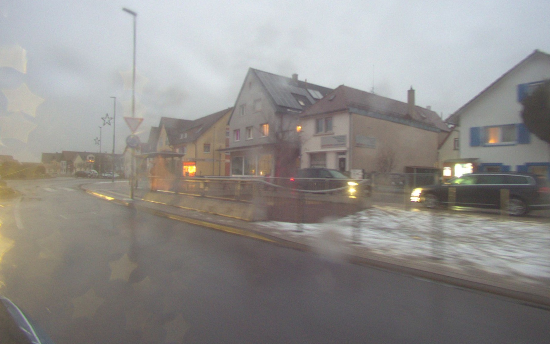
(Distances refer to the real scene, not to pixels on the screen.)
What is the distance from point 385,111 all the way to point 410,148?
197 inches

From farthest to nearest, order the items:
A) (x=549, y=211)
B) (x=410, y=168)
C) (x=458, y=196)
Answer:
(x=410, y=168)
(x=458, y=196)
(x=549, y=211)

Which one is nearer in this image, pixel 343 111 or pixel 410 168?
pixel 343 111

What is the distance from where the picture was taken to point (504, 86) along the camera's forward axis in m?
18.1

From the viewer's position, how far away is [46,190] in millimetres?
22811

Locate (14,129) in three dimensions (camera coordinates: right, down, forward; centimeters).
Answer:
(-1478, -233, 1801)

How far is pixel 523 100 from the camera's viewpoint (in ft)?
51.7

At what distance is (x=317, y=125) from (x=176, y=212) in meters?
19.7

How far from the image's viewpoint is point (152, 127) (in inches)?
570

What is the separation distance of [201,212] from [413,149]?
87.0 feet

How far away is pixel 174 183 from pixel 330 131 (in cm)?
1746

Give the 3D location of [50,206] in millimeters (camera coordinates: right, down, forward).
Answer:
(-9328, 1391, 13224)

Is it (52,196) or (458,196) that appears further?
(52,196)

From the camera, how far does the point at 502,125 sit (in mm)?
18291

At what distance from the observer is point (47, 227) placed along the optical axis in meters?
8.40

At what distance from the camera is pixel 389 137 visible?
27929 millimetres

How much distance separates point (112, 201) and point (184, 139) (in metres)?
44.0

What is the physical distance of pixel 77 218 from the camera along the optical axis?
980cm

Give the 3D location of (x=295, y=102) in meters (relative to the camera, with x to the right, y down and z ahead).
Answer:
(2.28, -7.34, 34.13)

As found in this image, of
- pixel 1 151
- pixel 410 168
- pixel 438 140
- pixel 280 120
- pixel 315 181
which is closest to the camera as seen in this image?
pixel 315 181

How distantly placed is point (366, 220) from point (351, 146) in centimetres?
1556

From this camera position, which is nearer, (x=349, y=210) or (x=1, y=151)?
(x=349, y=210)

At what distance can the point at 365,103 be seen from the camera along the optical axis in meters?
27.6
